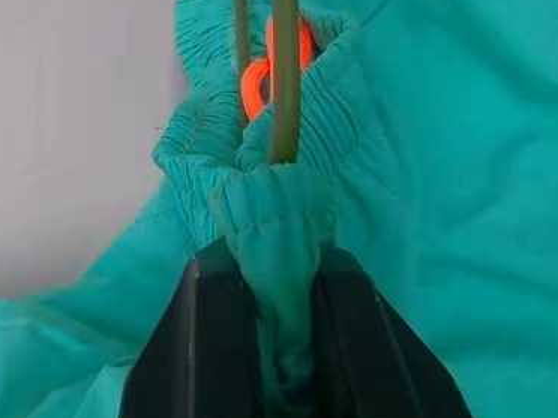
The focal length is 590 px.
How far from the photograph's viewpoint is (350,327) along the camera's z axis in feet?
0.228

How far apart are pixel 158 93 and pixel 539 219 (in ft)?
0.432

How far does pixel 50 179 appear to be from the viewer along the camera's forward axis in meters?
0.209

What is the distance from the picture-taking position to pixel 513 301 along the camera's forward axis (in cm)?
18.2

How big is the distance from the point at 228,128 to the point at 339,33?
0.162 ft

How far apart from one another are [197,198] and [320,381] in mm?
45

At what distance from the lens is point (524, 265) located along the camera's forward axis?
18.5 cm

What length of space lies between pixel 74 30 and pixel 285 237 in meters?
0.186

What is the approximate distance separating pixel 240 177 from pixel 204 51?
11.2 centimetres

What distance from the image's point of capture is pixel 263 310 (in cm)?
7.3

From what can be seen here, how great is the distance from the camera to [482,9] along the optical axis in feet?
0.668

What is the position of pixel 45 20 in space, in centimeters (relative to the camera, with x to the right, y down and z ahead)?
(-9.3, -7.6, 22.8)

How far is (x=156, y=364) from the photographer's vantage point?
6.5 cm

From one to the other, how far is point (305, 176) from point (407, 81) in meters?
0.132

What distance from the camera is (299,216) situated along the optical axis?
76mm

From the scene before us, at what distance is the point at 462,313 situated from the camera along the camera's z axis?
0.181 meters

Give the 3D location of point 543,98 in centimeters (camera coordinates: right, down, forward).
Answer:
(8.2, -3.5, 19.6)

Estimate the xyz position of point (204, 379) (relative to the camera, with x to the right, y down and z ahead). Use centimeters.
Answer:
(-0.8, 1.8, 6.3)
